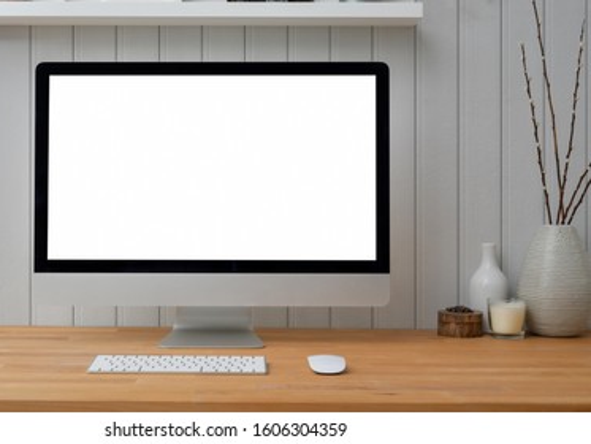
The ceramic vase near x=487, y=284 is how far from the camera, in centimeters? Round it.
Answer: 210 cm
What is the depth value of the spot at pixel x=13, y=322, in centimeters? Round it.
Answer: 219 cm
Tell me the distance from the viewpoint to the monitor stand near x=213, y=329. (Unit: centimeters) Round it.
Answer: 204 cm
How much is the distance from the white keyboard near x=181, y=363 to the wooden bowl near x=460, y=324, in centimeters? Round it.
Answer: 58 cm
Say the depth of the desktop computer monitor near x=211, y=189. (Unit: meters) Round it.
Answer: 1.94 m
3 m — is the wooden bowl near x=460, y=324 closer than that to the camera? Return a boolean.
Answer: true
